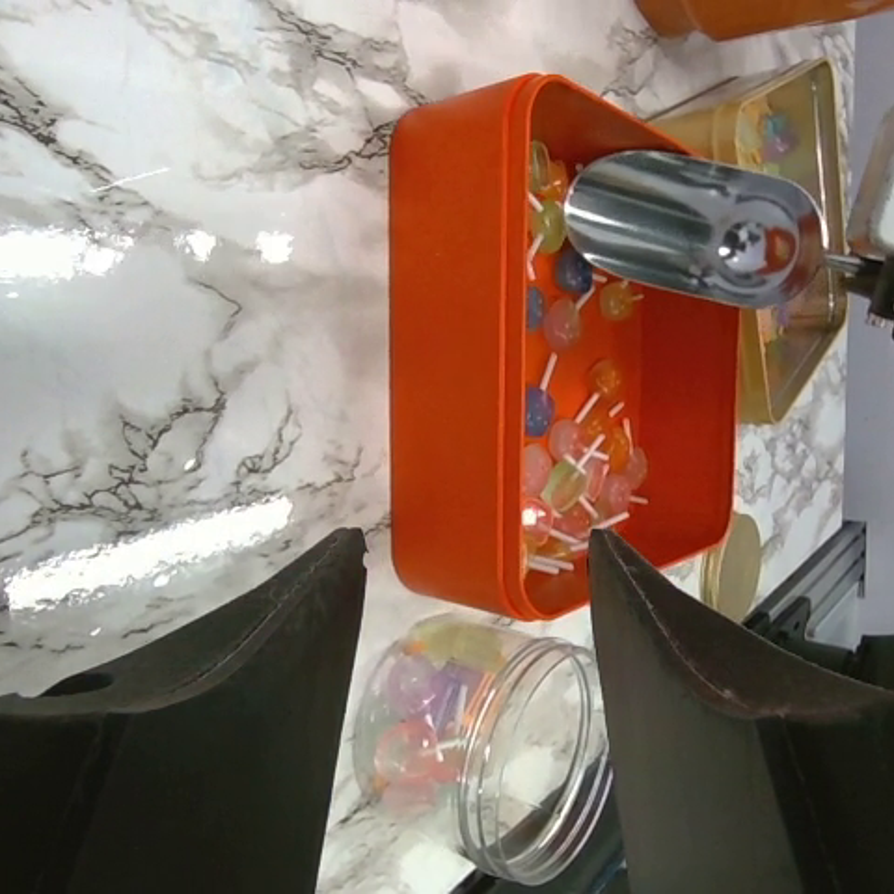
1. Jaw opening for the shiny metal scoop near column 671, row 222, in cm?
Best guess: 5.4 centimetres.
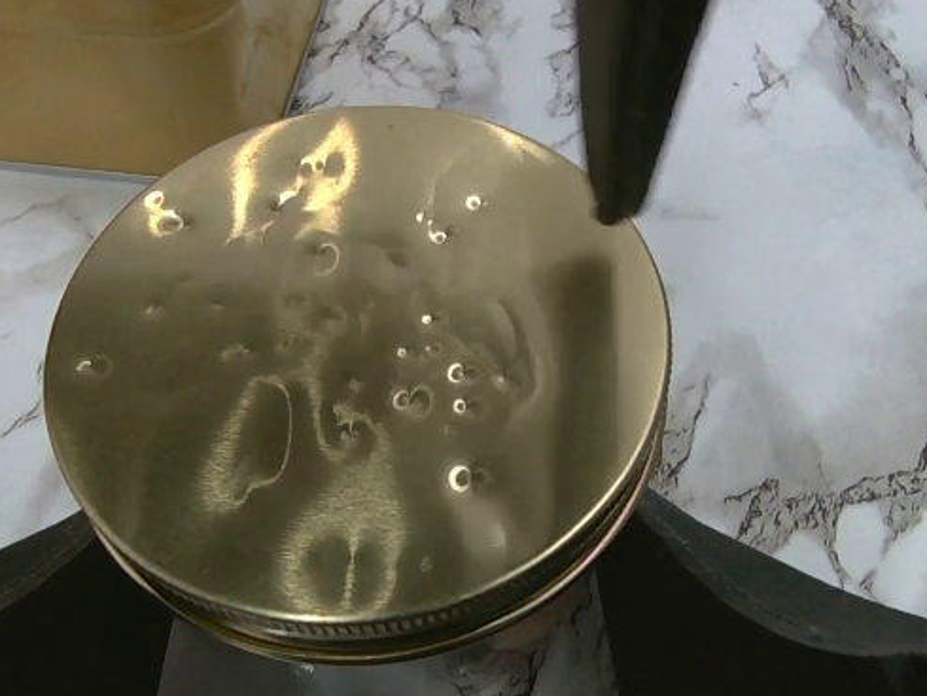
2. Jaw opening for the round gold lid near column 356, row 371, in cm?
Best guess: 7.9 centimetres.
